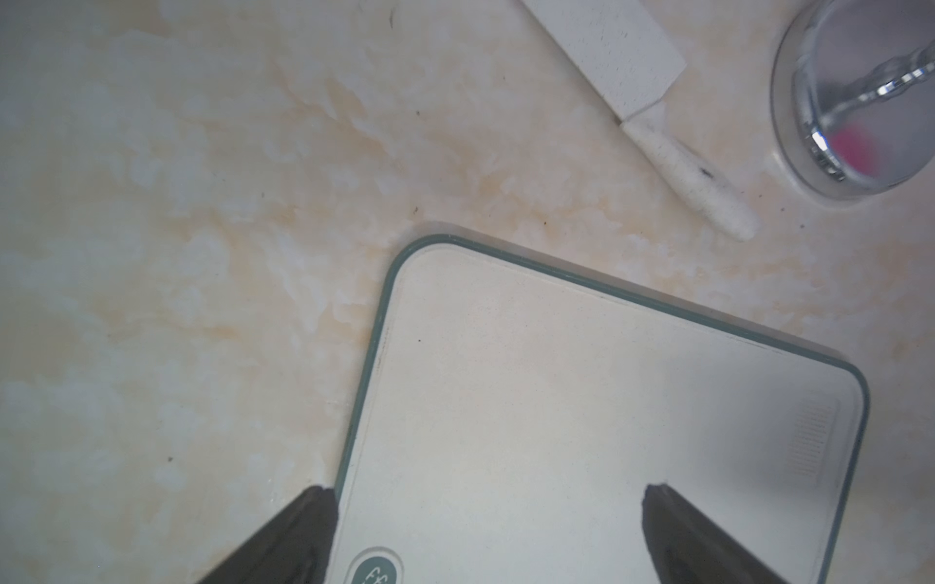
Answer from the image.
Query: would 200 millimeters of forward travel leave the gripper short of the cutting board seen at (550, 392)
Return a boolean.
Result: False
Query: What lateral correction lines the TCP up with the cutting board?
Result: 54 millimeters to the right or so.
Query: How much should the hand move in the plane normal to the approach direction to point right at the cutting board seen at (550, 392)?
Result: The gripper should go 54 millimeters to the right and 66 millimeters down.
